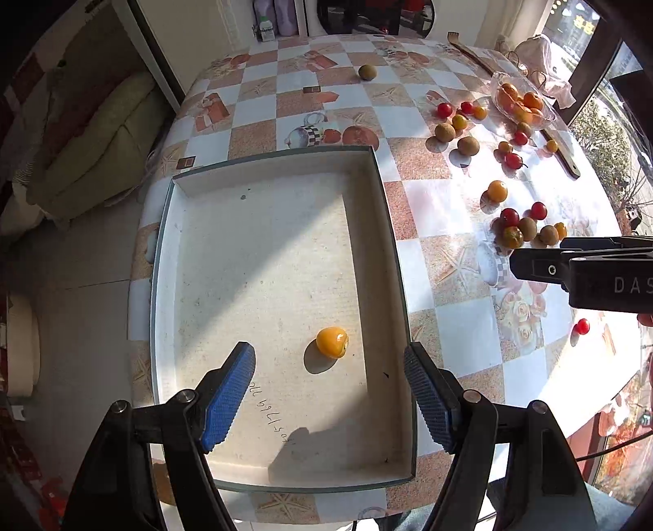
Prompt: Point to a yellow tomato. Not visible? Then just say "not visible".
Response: [332, 342]

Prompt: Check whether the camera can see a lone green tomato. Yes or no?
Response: No.

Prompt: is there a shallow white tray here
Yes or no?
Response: Yes.

